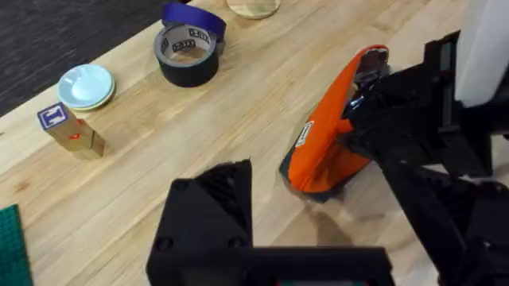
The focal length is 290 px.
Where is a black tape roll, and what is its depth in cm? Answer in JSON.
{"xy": [180, 36], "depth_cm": 47.0}
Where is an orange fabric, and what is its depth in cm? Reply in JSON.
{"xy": [324, 163], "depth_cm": 33.2}
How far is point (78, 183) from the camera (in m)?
0.388
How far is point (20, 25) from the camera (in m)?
1.673
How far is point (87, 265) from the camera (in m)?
0.345
